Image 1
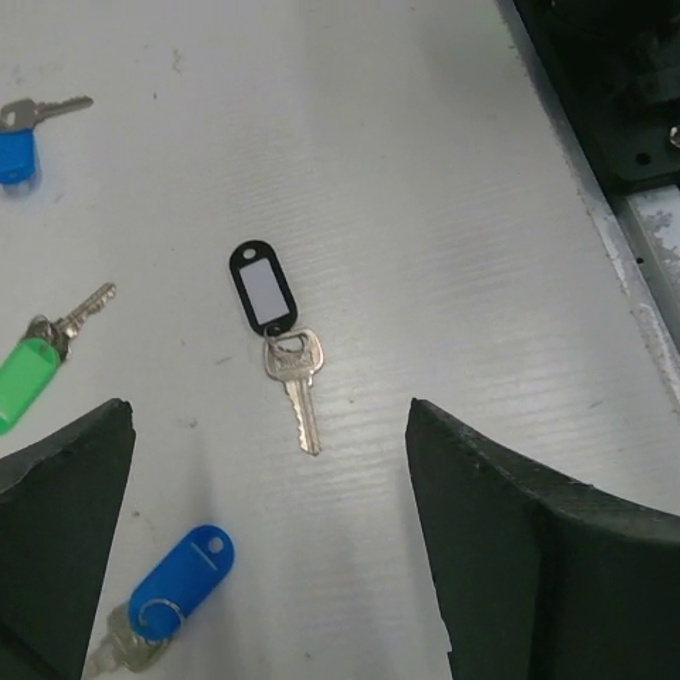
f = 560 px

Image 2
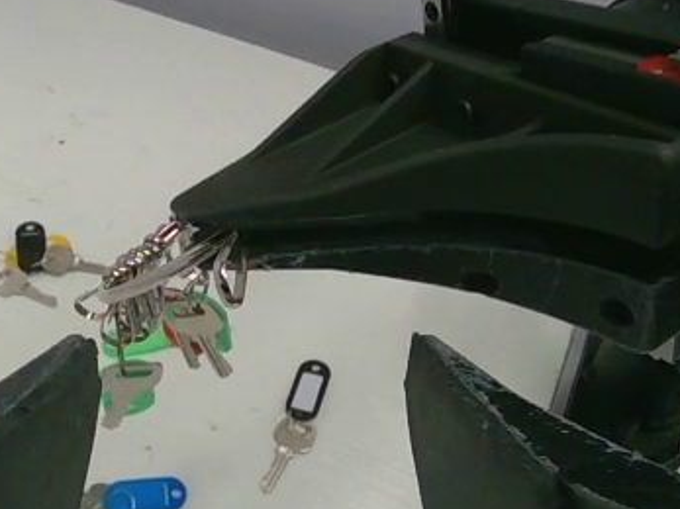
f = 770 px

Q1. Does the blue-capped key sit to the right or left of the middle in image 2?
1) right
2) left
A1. 2

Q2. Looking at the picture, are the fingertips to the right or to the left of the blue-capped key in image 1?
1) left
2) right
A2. 2

